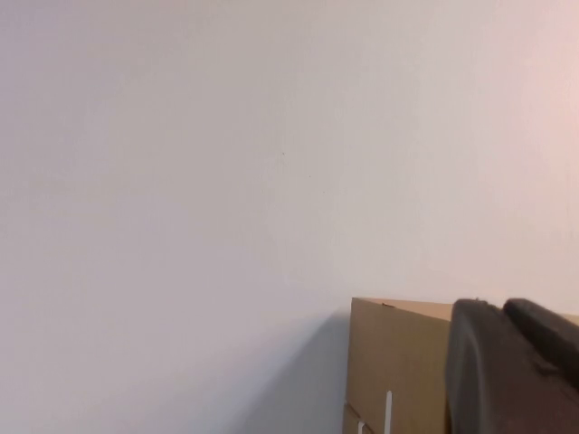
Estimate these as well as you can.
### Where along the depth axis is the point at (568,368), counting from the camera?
3.4 inches

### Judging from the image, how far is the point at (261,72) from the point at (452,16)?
5.3 inches

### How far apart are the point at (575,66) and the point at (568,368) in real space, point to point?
13.6 inches

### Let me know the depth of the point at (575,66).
14.5 inches

